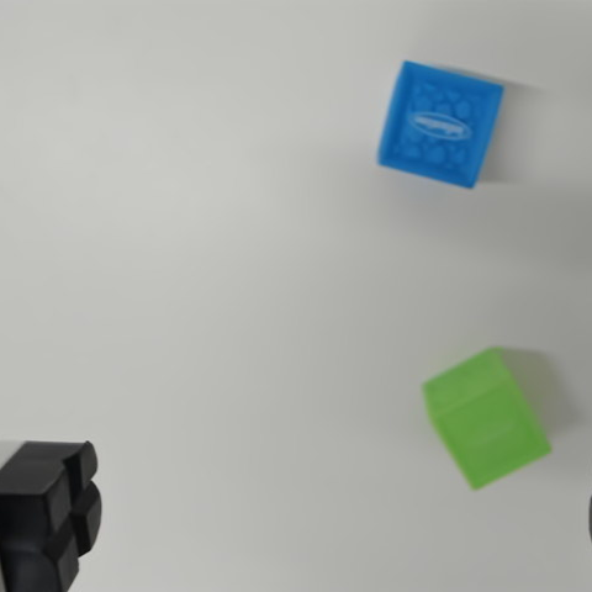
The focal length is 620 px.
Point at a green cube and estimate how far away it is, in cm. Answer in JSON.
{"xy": [481, 416], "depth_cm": 36.4}
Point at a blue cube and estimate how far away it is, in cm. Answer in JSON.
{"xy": [443, 111], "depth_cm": 32.7}
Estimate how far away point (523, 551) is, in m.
0.441
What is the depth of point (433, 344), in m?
0.408
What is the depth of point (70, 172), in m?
0.389
